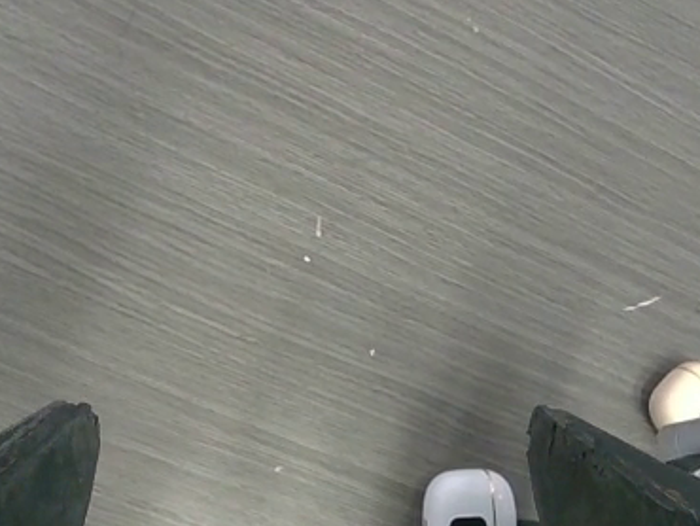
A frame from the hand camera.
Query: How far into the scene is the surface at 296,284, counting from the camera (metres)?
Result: 0.360 m.
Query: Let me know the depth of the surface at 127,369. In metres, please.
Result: 0.331 m.
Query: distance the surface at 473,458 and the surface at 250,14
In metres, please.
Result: 0.249 m.
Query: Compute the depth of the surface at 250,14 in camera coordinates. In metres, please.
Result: 0.382 m.
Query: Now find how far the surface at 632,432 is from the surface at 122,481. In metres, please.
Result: 0.264 m.
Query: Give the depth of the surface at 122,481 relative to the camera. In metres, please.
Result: 0.320 m.
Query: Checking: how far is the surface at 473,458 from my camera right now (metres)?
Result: 0.366 m.
